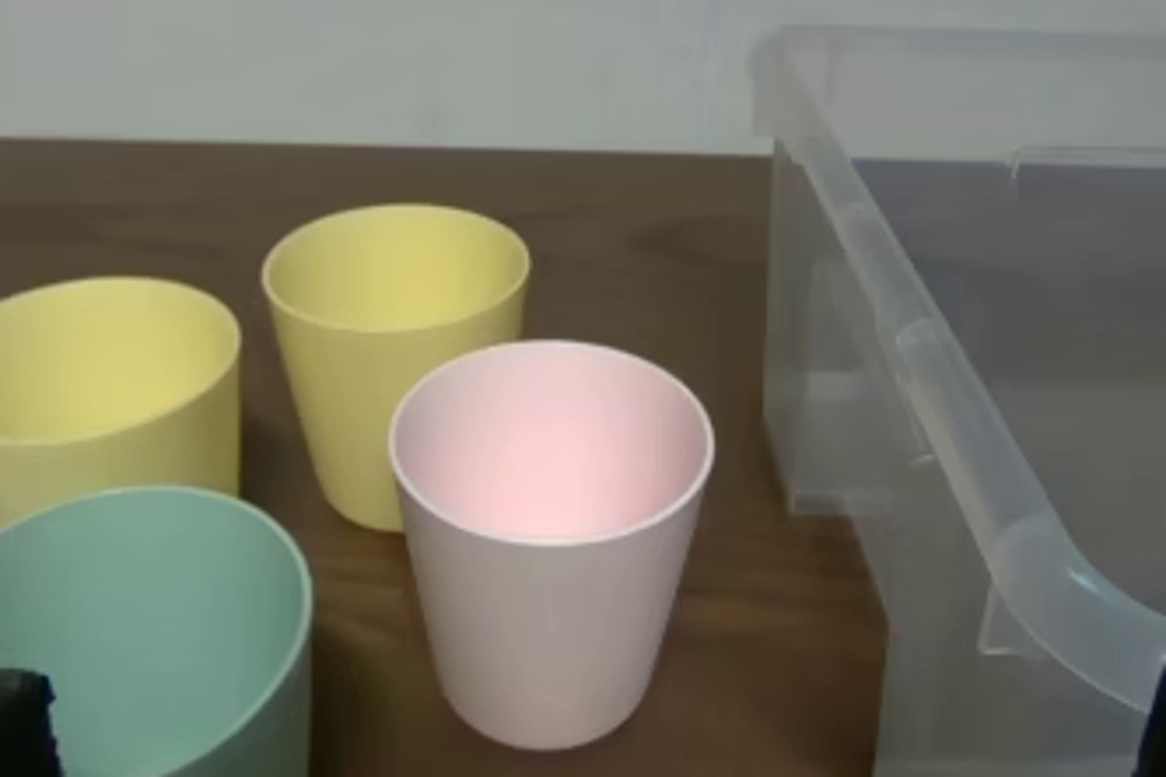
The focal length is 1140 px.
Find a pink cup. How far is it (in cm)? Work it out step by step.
Pixel: (551, 435)
Edges: (473, 727), (580, 343)
Apparent size = √((580 - 473)² + (727 - 343)²) = 399 px
Actual size ≈ 10.0 cm
Distance from the camera = focal length × actual size / apparent size = 1140 × 10.0 / 399 = 28.6 cm
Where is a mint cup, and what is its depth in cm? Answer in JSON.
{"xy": [138, 596], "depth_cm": 25.3}
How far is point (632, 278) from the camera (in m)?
0.494
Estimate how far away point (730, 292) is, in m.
0.488
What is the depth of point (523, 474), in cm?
31.0
